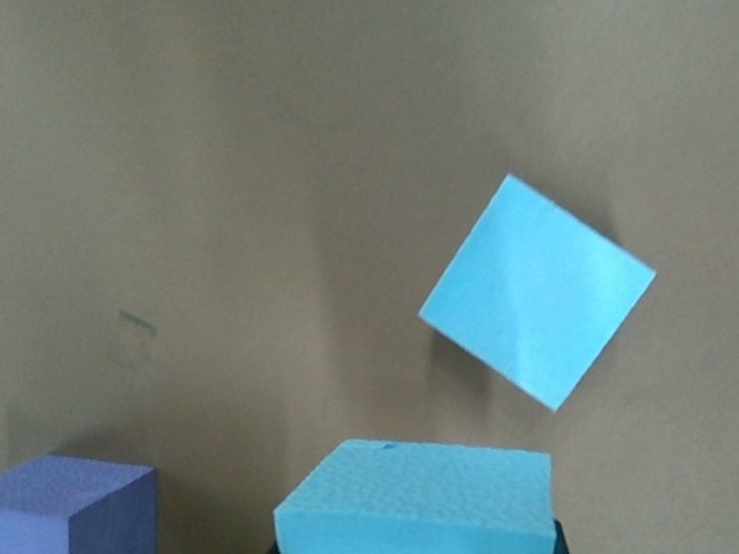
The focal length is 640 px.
**Would a finger opening of 4 inches be wide enough for the light blue block at pixel 535,291?**
yes

**Relative to the purple block at pixel 49,538, how far left/right, up/down and forward/back is the light blue block at pixel 535,291, using the camera's directions? Roughly is fine.**
7 inches right / 4 inches up / 1 inch back

